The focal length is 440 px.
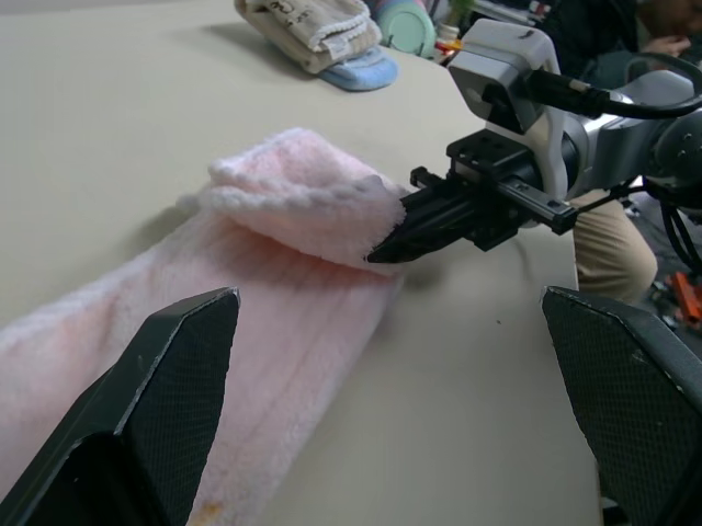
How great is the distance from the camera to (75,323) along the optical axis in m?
0.180

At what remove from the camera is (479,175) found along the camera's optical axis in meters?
0.240

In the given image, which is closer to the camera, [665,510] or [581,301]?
[665,510]

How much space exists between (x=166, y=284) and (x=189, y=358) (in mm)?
140

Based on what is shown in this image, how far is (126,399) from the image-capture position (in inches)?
2.34

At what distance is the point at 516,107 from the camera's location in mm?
216

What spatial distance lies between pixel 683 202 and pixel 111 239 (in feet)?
1.193

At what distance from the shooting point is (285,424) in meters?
0.172

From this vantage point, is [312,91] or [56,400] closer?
[56,400]

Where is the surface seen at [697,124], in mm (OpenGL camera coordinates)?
(214, 87, -263)

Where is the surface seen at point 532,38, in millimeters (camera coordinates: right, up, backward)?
(87, 109, -204)

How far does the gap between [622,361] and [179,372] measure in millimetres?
75

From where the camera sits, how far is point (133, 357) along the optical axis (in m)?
0.067

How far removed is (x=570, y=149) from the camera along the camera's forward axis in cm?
25.4

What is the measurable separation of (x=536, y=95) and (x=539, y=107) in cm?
1.4

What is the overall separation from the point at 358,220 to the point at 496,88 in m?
0.095

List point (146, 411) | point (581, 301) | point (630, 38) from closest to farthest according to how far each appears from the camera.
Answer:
1. point (146, 411)
2. point (581, 301)
3. point (630, 38)

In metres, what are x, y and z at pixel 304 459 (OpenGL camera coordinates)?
(-0.018, -0.075, -0.165)

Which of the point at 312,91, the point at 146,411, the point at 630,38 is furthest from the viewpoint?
the point at 630,38

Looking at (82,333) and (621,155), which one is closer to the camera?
(82,333)

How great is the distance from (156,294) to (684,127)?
0.322 metres

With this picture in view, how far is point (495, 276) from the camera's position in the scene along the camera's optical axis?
11.98 inches

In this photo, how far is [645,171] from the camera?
290mm
